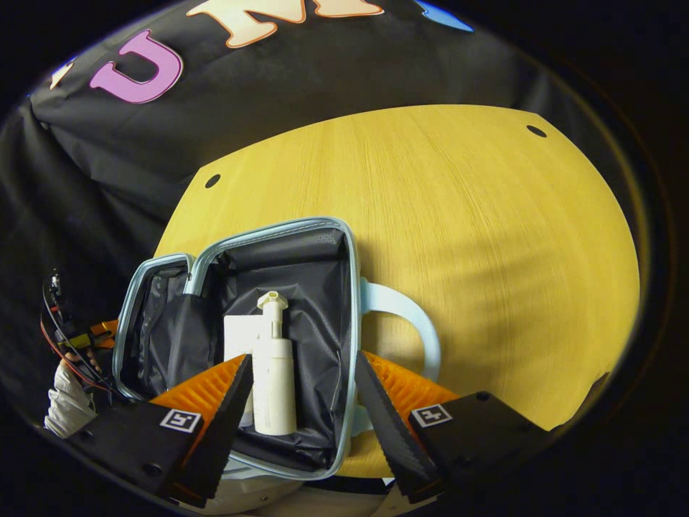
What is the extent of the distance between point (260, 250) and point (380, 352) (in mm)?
207

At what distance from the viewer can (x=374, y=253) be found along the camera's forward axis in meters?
0.30

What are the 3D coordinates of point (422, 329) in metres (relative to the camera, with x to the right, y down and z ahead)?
(0.068, 0.067, 0.180)

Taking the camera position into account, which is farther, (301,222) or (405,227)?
(405,227)

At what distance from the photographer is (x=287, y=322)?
0.26m

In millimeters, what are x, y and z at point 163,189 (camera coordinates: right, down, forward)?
(-668, -316, 640)

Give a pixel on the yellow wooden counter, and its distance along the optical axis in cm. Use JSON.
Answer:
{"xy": [488, 236], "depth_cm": 26.7}

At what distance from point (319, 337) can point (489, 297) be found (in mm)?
208

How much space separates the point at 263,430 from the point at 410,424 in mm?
189

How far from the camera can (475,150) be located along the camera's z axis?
342mm

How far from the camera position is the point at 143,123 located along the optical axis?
35.8 centimetres

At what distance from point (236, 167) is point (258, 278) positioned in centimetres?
43.0

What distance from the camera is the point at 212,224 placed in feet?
1.45

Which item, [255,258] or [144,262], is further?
[144,262]

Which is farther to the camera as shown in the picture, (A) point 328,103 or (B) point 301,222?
(A) point 328,103

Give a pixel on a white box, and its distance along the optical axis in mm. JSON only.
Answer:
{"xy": [238, 338], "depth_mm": 249}

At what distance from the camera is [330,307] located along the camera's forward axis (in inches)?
9.99

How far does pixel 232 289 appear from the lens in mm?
309

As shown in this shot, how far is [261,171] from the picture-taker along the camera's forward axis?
0.48 m
